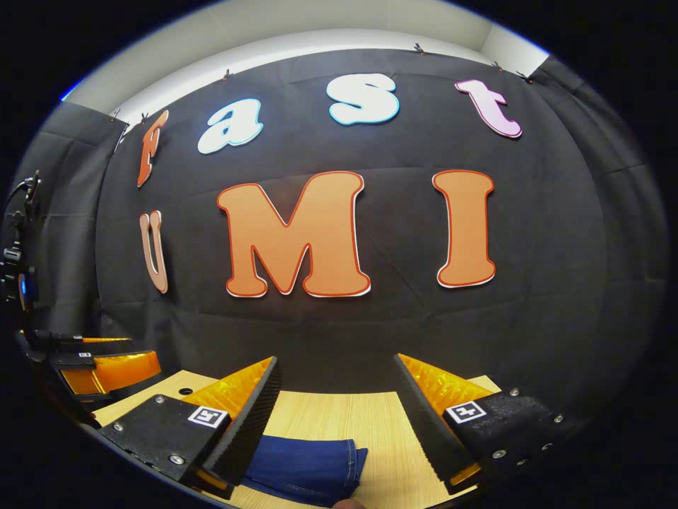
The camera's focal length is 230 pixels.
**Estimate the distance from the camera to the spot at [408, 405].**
It's about 9.5 centimeters away.

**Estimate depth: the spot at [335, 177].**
Maybe 47.5 centimeters.

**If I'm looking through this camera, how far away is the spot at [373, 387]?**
I'd say 51.2 centimeters.

